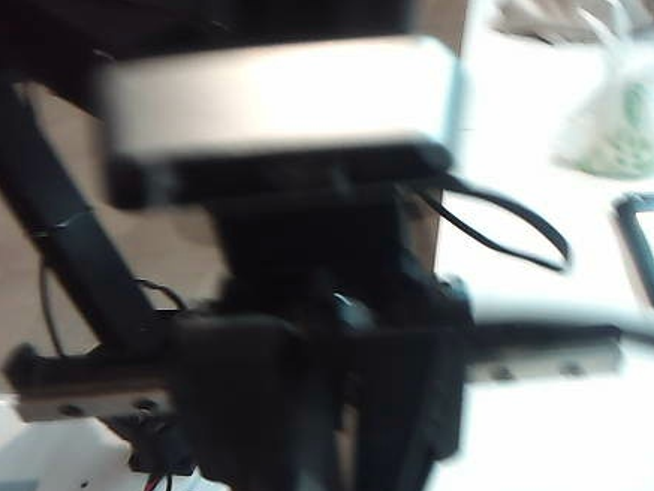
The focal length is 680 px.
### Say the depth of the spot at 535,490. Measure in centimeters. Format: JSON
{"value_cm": 52}

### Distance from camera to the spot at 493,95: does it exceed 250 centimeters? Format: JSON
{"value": false}

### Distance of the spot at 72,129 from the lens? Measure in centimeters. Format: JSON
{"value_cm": 280}

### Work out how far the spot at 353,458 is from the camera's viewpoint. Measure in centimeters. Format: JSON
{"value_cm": 16}

